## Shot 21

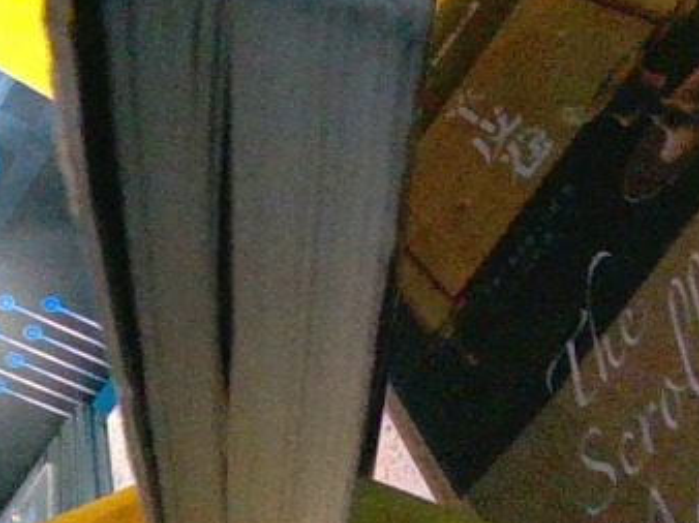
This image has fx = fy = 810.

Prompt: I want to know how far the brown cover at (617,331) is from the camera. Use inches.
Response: 6.6 inches.

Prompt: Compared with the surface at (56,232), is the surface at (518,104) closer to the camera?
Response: Yep.

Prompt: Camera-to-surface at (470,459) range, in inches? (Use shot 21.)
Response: 7.3 inches.

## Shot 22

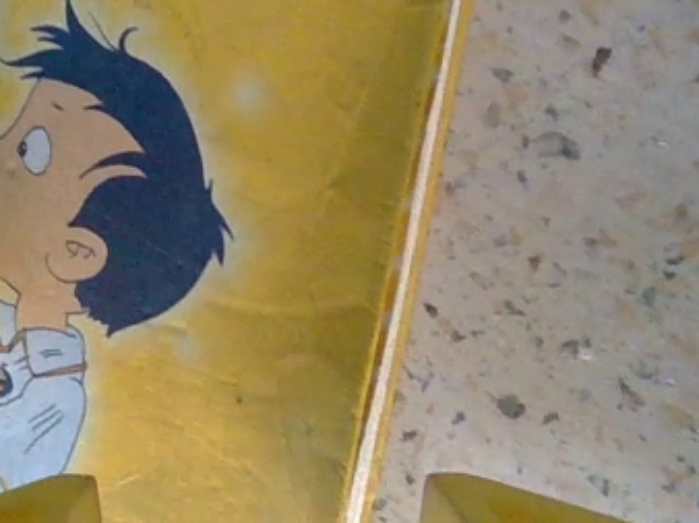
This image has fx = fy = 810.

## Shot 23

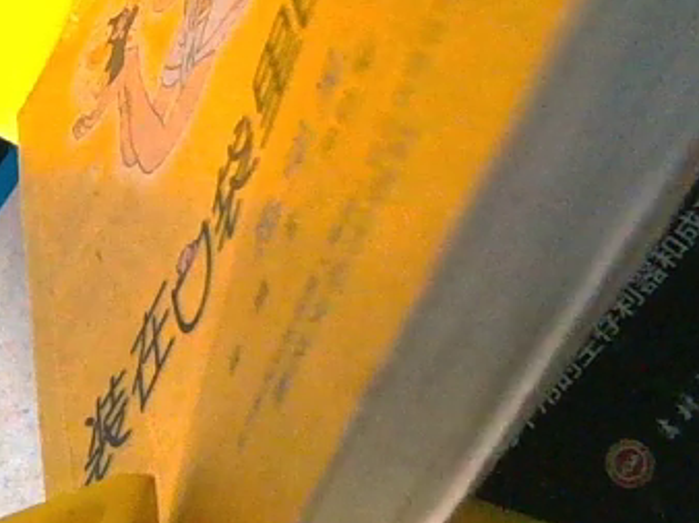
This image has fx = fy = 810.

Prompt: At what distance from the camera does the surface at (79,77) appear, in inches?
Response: 8.1 inches.

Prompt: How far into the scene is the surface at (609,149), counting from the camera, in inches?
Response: 2.4 inches.

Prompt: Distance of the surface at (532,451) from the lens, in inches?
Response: 4.7 inches.

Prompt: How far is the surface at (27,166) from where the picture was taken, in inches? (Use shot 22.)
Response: 4.8 inches.

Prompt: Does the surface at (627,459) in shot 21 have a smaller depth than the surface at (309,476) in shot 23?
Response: Nope.

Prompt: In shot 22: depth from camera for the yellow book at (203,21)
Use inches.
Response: 4.3 inches.

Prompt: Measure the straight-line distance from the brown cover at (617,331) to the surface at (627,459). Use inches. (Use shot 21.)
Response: 1.0 inches.

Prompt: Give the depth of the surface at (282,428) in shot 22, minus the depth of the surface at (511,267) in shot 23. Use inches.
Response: 2.1 inches.

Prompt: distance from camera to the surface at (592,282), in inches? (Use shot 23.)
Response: 2.7 inches.

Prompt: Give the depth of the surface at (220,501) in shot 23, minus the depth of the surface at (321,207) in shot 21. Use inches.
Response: 1.5 inches.

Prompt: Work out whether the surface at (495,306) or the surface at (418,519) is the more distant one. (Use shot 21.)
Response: The surface at (495,306).

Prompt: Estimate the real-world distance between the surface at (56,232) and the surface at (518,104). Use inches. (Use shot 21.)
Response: 23.7 inches.

